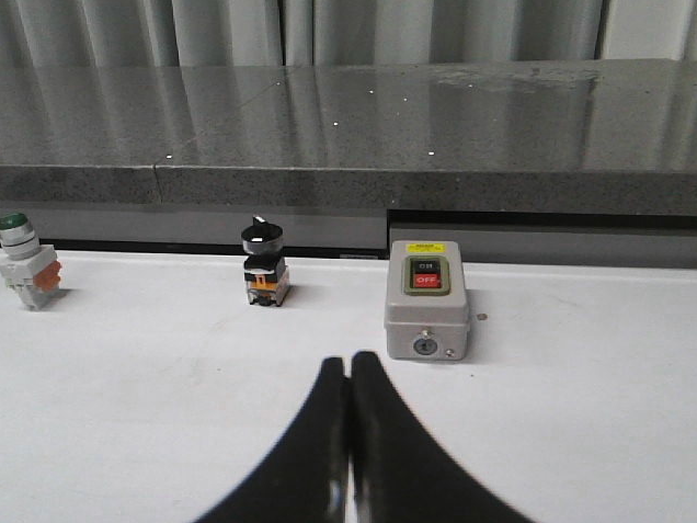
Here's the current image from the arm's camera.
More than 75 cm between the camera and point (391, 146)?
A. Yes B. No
B. No
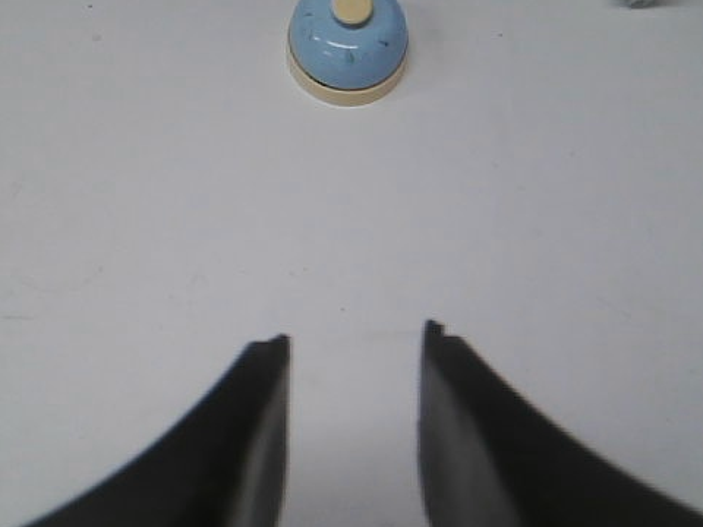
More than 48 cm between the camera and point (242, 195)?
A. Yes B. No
B. No
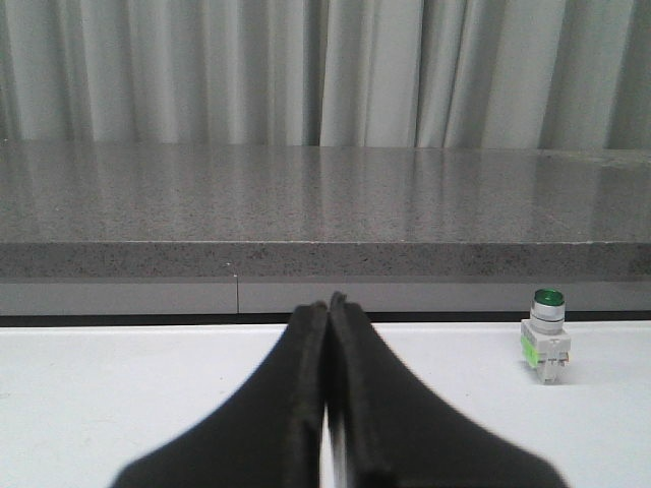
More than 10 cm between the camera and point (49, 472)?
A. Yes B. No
A. Yes
